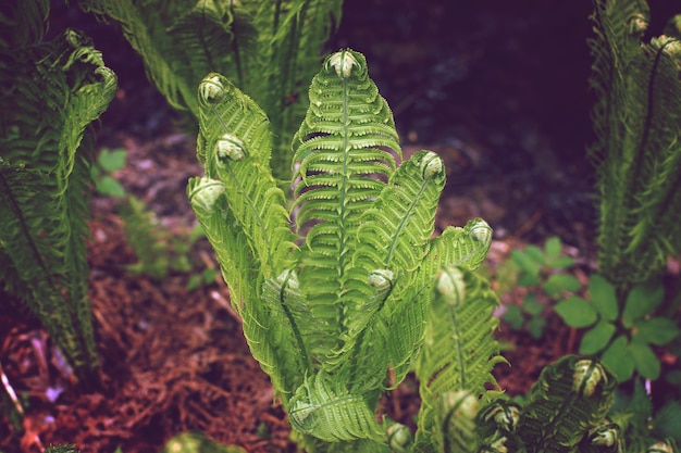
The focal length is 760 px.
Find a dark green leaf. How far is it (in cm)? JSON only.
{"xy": [619, 360], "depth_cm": 105.8}
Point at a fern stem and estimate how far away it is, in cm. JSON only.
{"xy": [294, 322], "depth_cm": 80.7}
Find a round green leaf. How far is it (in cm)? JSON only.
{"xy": [603, 297], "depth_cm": 110.3}
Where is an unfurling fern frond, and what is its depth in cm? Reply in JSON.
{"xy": [339, 183], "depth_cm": 85.3}
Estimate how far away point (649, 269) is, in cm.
110.2
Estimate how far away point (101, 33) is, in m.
1.37
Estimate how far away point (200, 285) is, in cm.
125.9
